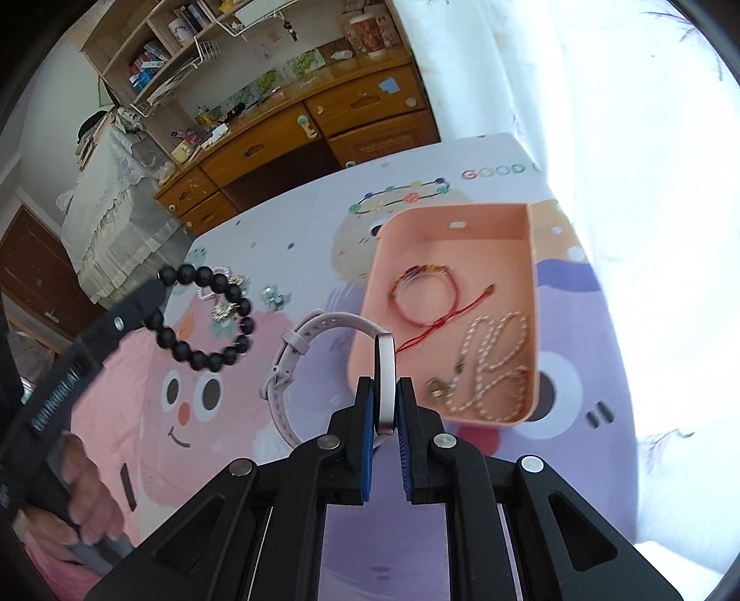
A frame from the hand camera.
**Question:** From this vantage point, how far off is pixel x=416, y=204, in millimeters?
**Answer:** 328

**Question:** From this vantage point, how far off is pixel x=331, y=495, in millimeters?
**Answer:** 62

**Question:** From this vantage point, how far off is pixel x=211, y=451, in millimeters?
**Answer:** 276

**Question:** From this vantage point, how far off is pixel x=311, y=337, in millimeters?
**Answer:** 139

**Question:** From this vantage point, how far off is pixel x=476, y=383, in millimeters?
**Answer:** 215

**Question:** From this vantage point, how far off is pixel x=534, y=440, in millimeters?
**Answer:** 180

